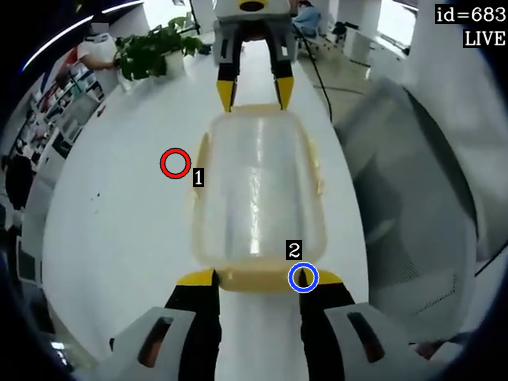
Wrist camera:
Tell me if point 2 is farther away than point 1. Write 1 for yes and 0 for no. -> 0
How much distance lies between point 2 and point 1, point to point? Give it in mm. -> Around 319 mm
